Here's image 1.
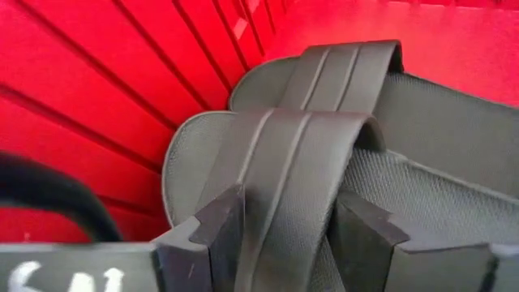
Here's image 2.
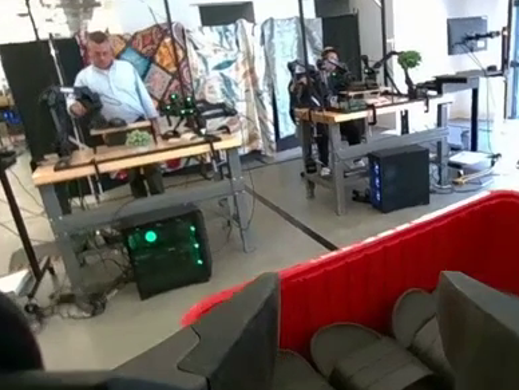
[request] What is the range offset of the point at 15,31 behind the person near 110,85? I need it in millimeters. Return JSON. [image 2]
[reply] {"result_mm": 576}
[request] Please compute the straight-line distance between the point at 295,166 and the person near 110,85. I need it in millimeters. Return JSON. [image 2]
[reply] {"result_mm": 2408}
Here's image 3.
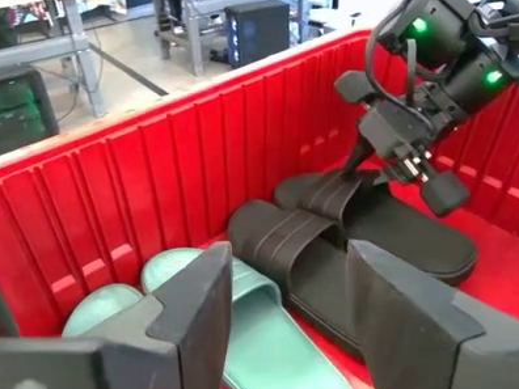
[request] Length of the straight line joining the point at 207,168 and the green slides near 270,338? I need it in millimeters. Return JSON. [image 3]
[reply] {"result_mm": 192}
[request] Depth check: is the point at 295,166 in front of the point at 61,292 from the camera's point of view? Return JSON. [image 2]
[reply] {"result": false}
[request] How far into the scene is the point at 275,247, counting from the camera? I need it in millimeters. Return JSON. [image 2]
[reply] {"result_mm": 3257}
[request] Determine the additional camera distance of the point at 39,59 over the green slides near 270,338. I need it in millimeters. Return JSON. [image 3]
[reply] {"result_mm": 2107}
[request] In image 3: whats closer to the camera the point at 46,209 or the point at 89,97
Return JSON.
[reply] {"result": "point at 46,209"}
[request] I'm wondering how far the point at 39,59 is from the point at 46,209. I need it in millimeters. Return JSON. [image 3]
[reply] {"result_mm": 2579}
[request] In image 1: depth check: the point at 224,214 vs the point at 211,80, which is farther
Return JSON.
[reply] {"result": "point at 211,80"}
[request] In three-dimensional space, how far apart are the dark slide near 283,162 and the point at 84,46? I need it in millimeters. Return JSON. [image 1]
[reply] {"result_mm": 113}
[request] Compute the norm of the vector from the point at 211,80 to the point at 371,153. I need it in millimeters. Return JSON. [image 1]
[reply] {"result_mm": 150}
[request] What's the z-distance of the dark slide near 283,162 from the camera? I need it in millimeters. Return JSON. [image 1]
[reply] {"result_mm": 103}
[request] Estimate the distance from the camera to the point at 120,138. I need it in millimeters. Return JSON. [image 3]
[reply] {"result_mm": 375}
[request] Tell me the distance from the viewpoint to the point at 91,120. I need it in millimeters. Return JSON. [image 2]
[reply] {"result_mm": 3272}
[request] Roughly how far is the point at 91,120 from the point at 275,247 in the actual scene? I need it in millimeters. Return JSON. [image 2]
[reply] {"result_mm": 1582}
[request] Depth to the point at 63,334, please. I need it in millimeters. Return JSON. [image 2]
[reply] {"result_mm": 2642}
